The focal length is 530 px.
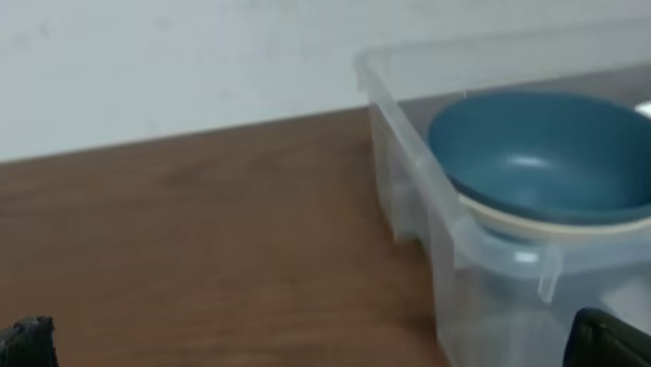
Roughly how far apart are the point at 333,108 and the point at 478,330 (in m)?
0.428

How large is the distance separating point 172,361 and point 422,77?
291 millimetres

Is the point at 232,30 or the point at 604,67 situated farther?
the point at 232,30

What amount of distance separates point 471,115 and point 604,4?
1.225 ft

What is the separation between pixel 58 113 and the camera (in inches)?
22.83

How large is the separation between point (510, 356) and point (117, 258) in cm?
31.6

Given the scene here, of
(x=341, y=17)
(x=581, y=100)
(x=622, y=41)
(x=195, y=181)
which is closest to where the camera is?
(x=581, y=100)

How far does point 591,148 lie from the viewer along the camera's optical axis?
0.415 meters

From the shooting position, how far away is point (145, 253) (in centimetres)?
44.2

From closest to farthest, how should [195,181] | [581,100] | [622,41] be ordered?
1. [581,100]
2. [622,41]
3. [195,181]

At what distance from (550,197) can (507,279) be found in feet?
0.739

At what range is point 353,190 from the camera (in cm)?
50.5

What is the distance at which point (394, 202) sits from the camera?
0.425m

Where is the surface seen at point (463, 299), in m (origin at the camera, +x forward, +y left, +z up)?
(0.264, -0.066, -0.056)

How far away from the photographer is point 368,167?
53.9 cm

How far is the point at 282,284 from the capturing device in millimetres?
404

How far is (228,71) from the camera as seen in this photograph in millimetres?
599

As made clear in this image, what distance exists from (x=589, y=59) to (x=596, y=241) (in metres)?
0.314

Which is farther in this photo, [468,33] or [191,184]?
[468,33]

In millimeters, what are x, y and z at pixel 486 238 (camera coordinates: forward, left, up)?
(218, -64, -22)

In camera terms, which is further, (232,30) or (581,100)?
(232,30)

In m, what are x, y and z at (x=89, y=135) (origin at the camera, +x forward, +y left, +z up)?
(0.600, 0.273, 0.056)

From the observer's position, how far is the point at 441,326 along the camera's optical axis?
0.321m
